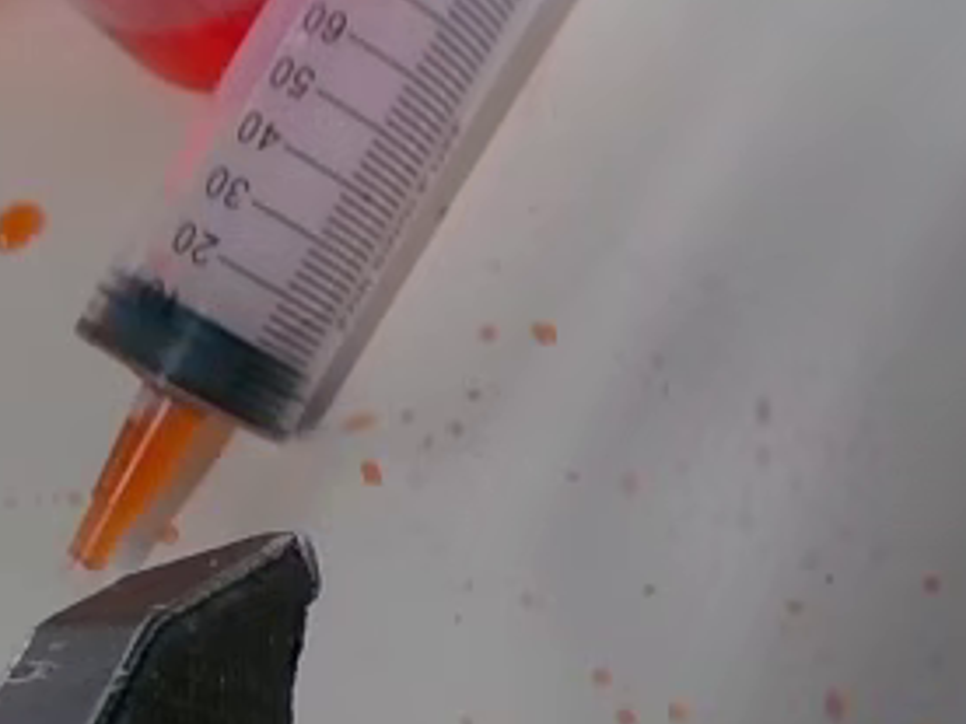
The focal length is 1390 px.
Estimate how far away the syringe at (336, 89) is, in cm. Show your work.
Real span ≈ 3.5 cm
Edges: (250, 39), (446, 154)
Span in pixels = sqrt((446 - 250)^2 + (154 - 39)^2) = 227 px
Distance from the camera = focal length * real span / span in pixels = 1390 * 3.5 / 227 = 21.4 cm
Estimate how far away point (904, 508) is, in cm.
19.1
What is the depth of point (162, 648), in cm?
7.6
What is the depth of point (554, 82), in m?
0.22
